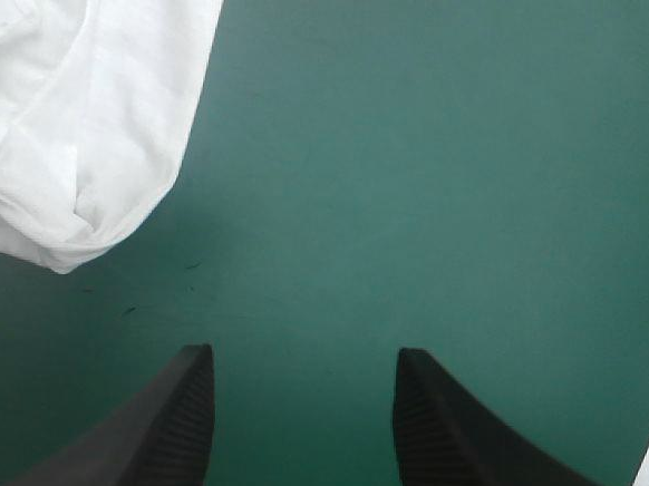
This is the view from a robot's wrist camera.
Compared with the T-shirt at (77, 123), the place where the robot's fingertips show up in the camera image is lower.
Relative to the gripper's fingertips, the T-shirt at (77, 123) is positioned 0.09 m to the left, 0.04 m up and 0.12 m forward.
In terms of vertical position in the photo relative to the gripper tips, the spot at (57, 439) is further down.
